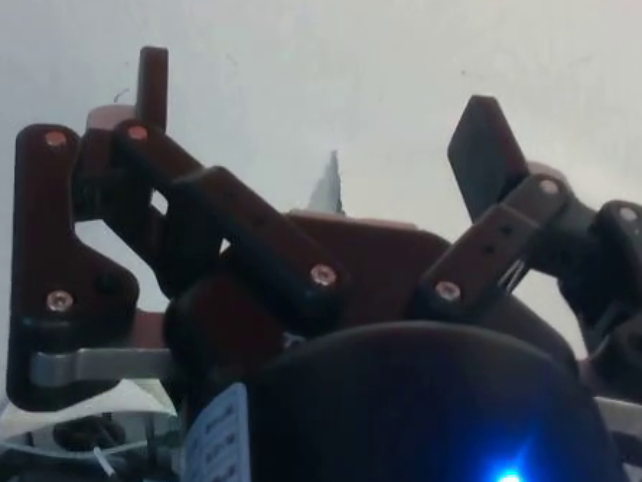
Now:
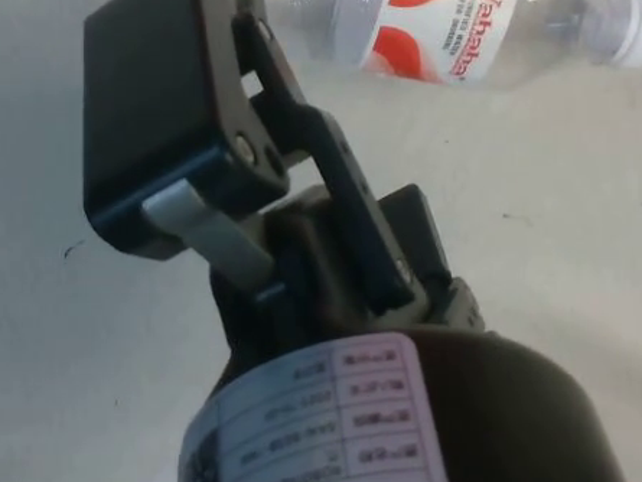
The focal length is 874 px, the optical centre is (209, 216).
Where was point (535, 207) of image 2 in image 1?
[487, 64]
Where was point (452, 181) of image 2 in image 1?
[422, 41]
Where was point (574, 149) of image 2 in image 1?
[518, 16]
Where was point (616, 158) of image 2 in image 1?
[550, 24]
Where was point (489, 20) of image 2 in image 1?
out of view
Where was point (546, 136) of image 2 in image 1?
[495, 5]
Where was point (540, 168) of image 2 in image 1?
[491, 31]
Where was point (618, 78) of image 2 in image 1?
out of view
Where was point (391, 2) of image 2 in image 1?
out of view
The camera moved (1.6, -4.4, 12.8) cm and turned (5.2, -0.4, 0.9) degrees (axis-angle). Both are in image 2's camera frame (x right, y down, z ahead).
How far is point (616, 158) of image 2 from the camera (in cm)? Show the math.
Match in image 1: (550, 24)
Lens distortion: small
Corrected for the turn = (550, 24) rotated by (-5.2, 0.4, -0.9) degrees = (549, 100)
Parallax in x = 549 - 616 = -67 px
Pixels from centre = 549 - 209 = 340 px
Depth = (focal length · move right - pixels from centre · move ahead) / parallax = (874 · 1.6 - 340 · 12.8) / (-67) = (1398.4 - 4352) / (-67) = -2953.6 / (-67) = 44.1 cm
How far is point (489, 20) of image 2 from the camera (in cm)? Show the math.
Match in image 1: out of view, so can't triangulate
Estimated depth ≈ 32.0 cm
